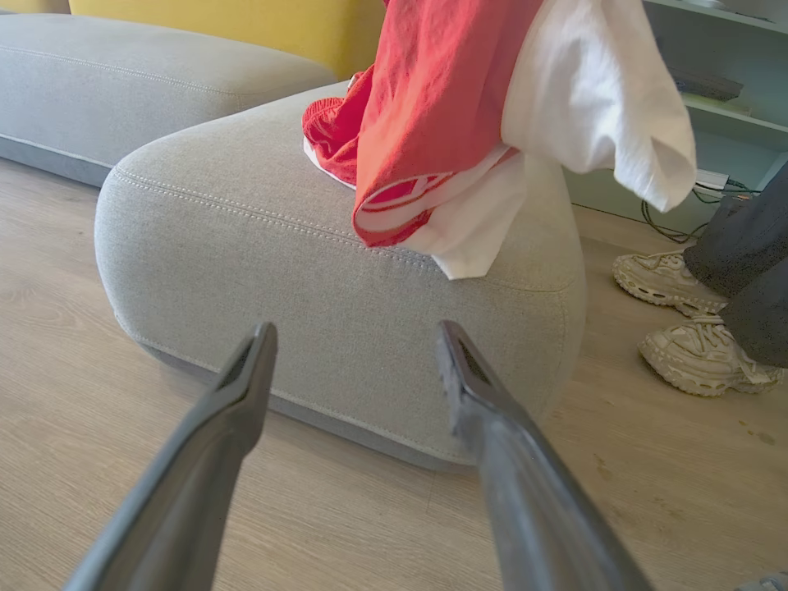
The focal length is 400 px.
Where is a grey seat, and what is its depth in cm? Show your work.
Location: (230, 249)
Edge pixels: (112, 171), (577, 350)
Size in the image = sqrt((577 - 112)**2 + (350 - 171)**2) = 498 px
Actual size ~ 51.9 cm
Distance from the camera = focal length * actual size / size in the image = 400 * 51.9 / 498 = 41.7 cm
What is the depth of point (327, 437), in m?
0.577
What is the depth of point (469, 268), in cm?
33.8
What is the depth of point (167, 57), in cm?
85.3
